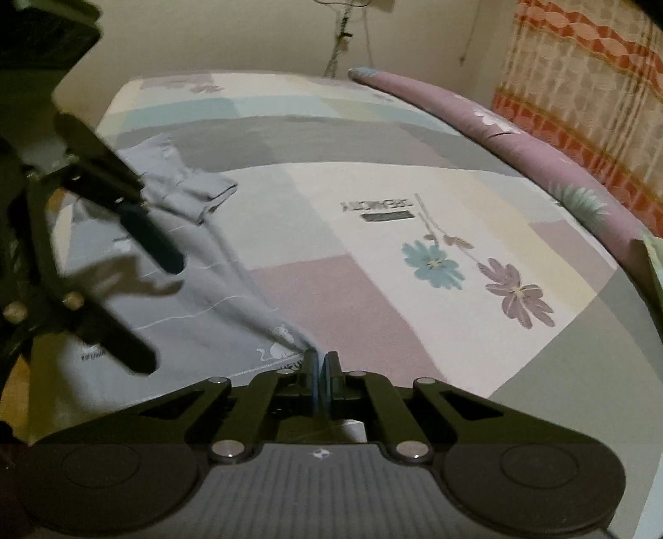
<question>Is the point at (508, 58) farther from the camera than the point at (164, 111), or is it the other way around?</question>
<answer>the point at (508, 58)</answer>
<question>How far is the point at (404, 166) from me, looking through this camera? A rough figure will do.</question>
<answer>0.48 meters</answer>
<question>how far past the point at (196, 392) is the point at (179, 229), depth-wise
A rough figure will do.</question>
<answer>0.17 meters</answer>
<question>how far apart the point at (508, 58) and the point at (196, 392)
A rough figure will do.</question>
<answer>2.87 meters</answer>
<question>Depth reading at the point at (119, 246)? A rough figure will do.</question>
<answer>0.22 meters</answer>
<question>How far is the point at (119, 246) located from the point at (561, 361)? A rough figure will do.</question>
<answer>0.43 meters</answer>
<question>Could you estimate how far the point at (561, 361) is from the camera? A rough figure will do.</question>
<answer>0.24 meters</answer>
